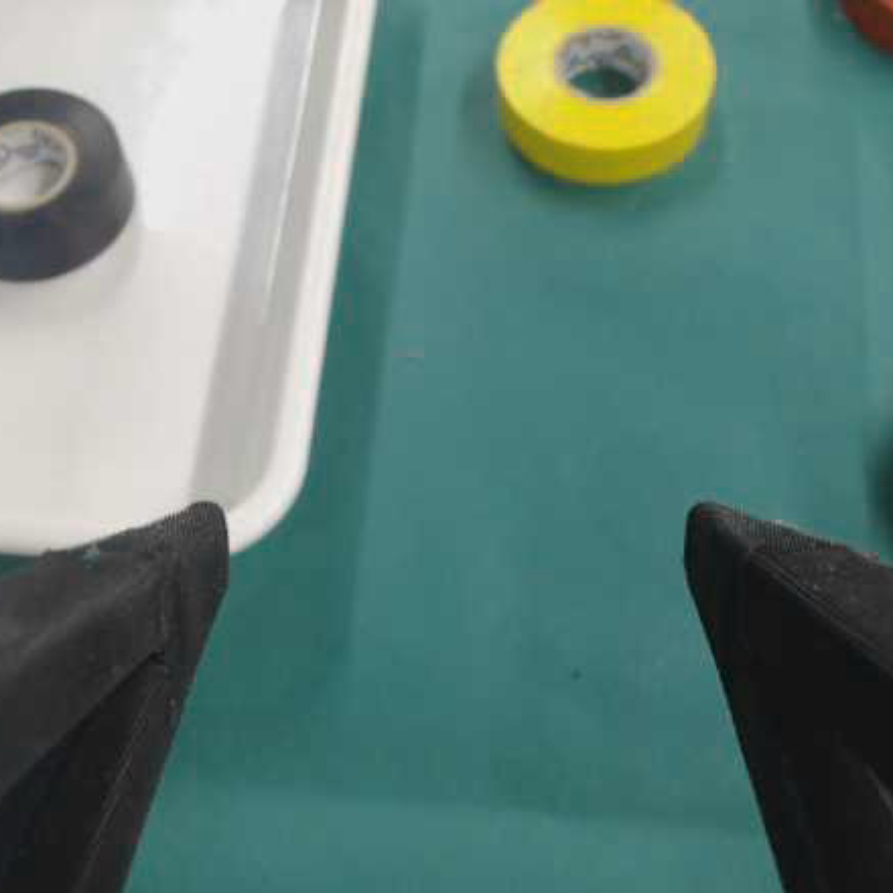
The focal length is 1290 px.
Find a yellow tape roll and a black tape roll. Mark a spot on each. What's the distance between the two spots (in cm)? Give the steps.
Yellow tape roll: at (607, 82), depth ≈ 46.1 cm
Black tape roll: at (25, 181), depth ≈ 43.8 cm
Offset across the image ≈ 20.5 cm
Depth offset = 46.1 - 43.8 = 2.3 cm
Straight-line distance = sqrt(offset across the image^2 + depth offset^2) = sqrt(20.5^2 + 2.3^2) = 20.6 cm
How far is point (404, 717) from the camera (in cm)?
36.4
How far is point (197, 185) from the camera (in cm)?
44.6
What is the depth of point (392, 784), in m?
0.356
